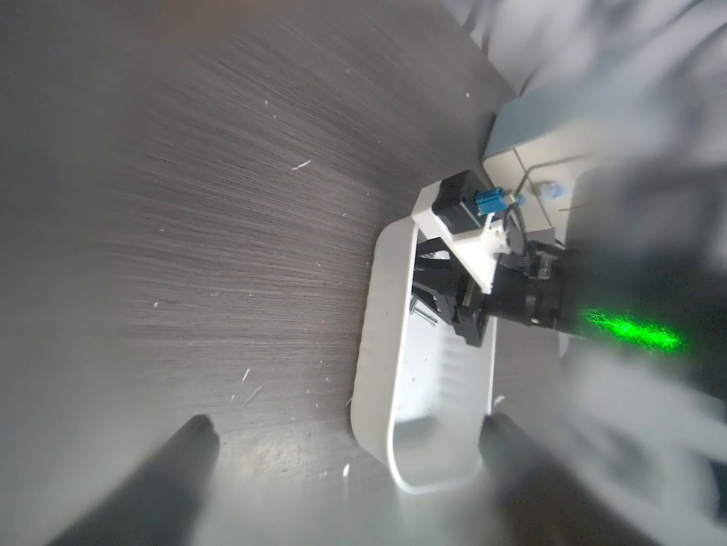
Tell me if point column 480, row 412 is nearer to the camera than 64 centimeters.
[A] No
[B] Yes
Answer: [B] Yes
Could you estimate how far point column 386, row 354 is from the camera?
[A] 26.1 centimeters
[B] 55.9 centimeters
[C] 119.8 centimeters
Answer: [A] 26.1 centimeters
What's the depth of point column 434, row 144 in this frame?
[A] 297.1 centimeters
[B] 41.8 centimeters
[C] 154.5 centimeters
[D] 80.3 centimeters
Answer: [B] 41.8 centimeters
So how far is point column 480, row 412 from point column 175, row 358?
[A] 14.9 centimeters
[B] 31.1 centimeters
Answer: [B] 31.1 centimeters
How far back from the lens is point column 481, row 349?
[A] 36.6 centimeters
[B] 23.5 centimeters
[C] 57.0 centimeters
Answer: [A] 36.6 centimeters
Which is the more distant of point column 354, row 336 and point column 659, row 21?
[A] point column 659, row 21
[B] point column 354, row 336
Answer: [A] point column 659, row 21
